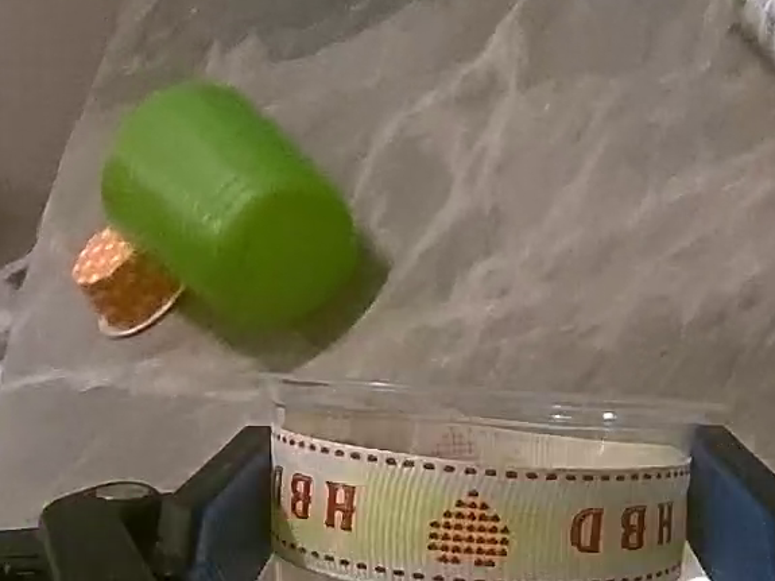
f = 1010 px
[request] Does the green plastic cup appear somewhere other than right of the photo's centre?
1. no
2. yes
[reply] 2.
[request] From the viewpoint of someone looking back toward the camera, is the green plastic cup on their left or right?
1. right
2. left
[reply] 1.
